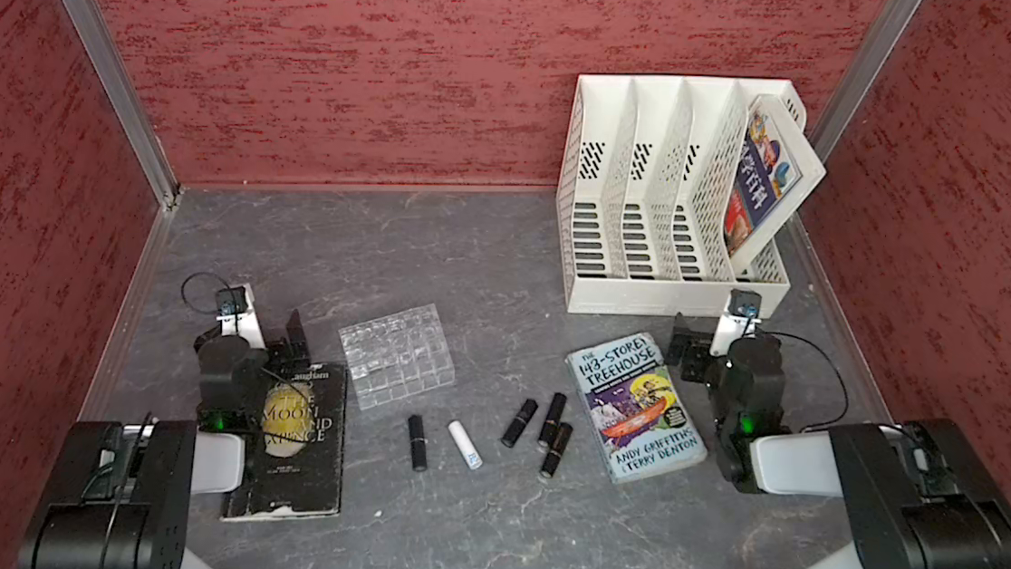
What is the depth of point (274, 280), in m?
1.106
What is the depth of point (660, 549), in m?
0.838
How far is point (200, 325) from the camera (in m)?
1.045
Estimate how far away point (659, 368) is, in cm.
95.6
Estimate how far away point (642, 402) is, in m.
0.934
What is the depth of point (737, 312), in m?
0.809
